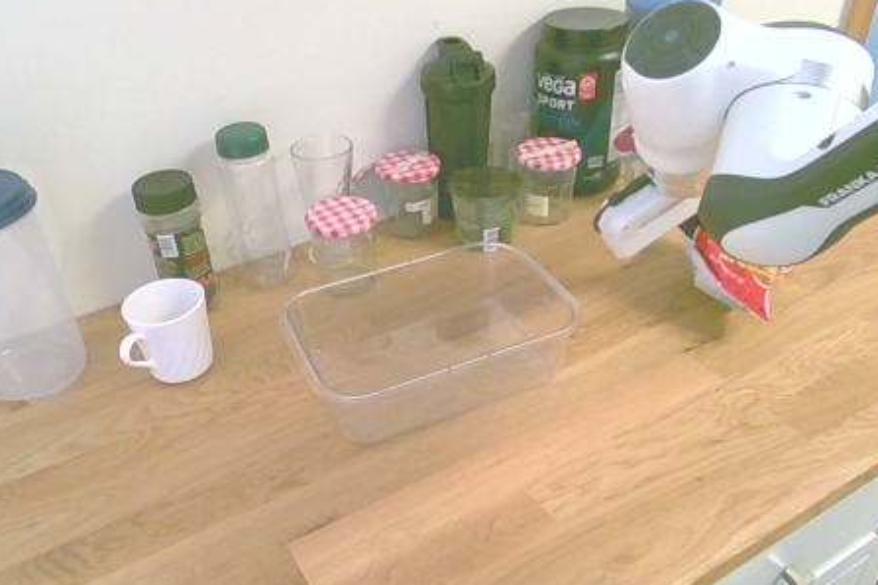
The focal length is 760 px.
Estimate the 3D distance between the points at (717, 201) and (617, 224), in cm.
17.1
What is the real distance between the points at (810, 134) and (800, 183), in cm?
5.8
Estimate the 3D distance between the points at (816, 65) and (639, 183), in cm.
18.6
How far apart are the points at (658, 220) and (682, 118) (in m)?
0.172
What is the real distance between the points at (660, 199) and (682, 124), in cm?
13.0
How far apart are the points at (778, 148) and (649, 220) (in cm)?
21.0
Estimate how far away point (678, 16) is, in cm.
55.5
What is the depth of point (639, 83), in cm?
56.4
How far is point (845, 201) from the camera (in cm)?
48.2
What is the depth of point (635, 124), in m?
0.612
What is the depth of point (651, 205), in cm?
70.6
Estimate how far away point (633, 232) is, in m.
0.731
